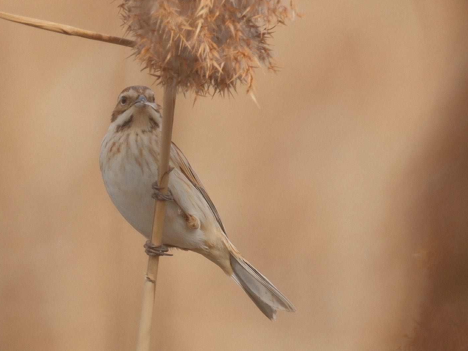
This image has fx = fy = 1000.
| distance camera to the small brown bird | 468 millimetres |
